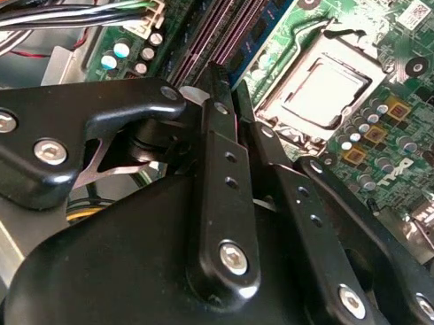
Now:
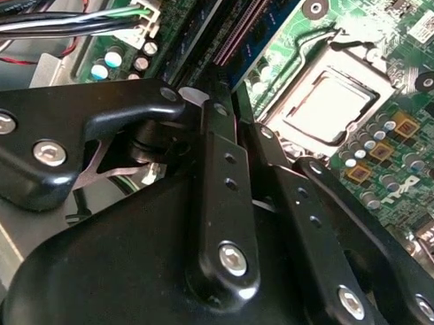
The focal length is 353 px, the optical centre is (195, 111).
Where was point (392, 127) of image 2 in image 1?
[385, 110]
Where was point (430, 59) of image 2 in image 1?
[418, 45]
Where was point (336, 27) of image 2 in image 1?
[328, 16]
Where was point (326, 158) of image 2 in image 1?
[323, 141]
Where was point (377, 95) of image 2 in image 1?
[370, 80]
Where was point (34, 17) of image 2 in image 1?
[52, 9]
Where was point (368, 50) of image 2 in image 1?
[359, 37]
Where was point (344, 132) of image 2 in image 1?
[340, 116]
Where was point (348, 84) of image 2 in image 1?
[342, 70]
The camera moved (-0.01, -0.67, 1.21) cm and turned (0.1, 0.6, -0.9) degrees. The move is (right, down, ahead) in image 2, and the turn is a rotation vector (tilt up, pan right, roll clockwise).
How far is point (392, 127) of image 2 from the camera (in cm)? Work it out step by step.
Same point in image 1: (385, 110)
Lens distortion: small
With the camera's turn undone = (385, 110) rotated by (-0.1, -0.6, 0.9) degrees = (380, 114)
Disparity in y = 114 - 127 = -13 px
Pixels from centre = 114 - 111 = 3 px
Depth = (focal length * move down - pixels from centre * move ahead) / disparity = (353 * (-0.67) - 3 * 1.21) / (-13) = (-236.51 - 3.63) / (-13) = -240.14 / (-13) = 18.5 cm
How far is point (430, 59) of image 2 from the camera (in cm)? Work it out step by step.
Same point in image 1: (418, 45)
Lens distortion: small
With the camera's turn undone = (418, 45) rotated by (-0.1, -0.6, 0.9) degrees = (414, 50)
Disparity in x = 414 - 430 = -16 px
Pixels from centre = 414 - 195 = 219 px
Depth = (focal length * move right - pixels from centre * move ahead) / disparity = (353 * (-0.01) - 219 * 1.21) / (-16) = (-3.53 - 264.99) / (-16) = -268.52 / (-16) = 16.8 cm
